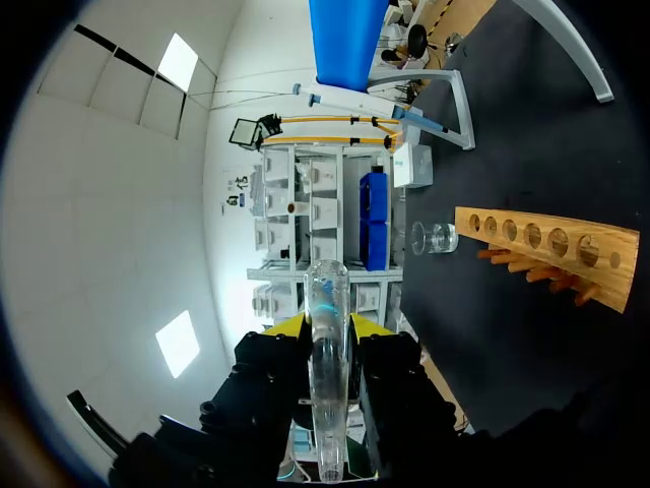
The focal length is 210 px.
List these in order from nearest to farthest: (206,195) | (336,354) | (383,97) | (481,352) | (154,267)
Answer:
(336,354), (481,352), (154,267), (383,97), (206,195)

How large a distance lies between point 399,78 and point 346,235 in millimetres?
2130

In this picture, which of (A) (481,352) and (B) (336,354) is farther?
(A) (481,352)

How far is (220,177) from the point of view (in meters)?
2.300

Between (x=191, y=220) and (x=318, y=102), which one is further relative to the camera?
(x=191, y=220)

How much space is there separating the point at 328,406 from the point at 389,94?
2788mm

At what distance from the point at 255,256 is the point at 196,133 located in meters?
1.707

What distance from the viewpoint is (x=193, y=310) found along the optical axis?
2.067m

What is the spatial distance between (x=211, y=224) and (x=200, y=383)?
2.103m

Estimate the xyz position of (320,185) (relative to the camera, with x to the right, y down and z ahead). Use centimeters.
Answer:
(-7.6, -44.5, 177.4)

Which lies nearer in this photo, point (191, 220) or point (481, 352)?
point (481, 352)

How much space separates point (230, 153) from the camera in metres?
2.257

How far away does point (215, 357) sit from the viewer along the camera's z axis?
2.394 metres

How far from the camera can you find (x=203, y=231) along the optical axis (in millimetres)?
2395

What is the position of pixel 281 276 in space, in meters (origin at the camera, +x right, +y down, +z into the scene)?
(-0.433, 0.342, 1.898)

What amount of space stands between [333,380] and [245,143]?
175.5 cm

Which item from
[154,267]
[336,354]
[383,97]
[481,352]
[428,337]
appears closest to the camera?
[336,354]

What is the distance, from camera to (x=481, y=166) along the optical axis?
0.896ft

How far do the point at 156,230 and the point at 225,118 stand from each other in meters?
1.617

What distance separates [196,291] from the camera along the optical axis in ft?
7.142

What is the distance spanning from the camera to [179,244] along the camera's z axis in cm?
189.1

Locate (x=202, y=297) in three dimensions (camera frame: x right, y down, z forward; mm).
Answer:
(-1607, 748, 2303)

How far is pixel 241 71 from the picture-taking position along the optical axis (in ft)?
6.875
